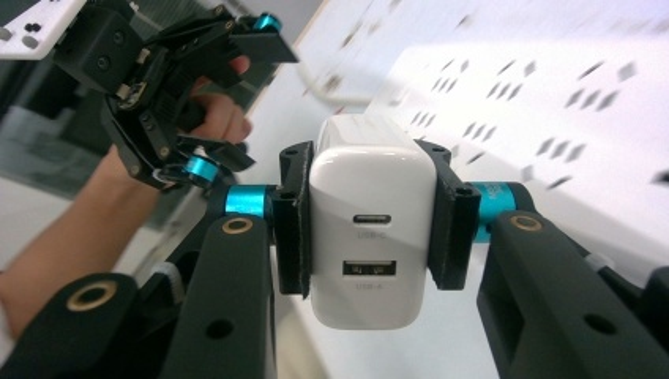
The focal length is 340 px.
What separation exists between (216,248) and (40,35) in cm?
20.6

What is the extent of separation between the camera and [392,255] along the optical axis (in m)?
0.093

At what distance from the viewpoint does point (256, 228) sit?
75 millimetres

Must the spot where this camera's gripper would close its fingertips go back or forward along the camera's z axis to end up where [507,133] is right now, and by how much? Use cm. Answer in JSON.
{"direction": "forward", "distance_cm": 5.4}

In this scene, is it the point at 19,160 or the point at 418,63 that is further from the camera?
the point at 19,160

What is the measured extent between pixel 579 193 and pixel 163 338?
0.147m

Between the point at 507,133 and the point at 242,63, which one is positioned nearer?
the point at 507,133

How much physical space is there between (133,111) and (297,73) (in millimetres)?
301

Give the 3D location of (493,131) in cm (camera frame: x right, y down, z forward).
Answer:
(8.0, -2.9, 17.3)

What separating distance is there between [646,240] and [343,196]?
0.343ft

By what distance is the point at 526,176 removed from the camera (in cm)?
15.1

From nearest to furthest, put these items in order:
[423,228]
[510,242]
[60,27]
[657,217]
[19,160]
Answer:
[510,242]
[423,228]
[657,217]
[60,27]
[19,160]

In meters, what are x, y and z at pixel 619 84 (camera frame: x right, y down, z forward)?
(0.117, -0.043, 0.139)

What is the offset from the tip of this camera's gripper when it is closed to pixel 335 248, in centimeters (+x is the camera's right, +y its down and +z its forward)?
(-0.8, 1.0, -1.9)

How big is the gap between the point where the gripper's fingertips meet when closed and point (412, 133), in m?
0.117

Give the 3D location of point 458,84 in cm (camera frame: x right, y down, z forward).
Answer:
(7.5, -6.3, 20.5)

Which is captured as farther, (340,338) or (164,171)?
(340,338)

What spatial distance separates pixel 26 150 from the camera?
201.0cm

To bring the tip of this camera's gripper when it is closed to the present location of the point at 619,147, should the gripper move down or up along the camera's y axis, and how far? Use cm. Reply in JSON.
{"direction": "up", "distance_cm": 2.2}

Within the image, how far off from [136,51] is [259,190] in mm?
195

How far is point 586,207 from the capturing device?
0.129 m

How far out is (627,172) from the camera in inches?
4.87

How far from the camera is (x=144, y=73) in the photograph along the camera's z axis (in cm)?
22.1

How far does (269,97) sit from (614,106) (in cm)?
45.5

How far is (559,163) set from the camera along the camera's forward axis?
0.143 meters

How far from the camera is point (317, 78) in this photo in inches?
16.78

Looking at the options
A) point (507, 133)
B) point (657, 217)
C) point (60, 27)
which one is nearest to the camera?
point (657, 217)
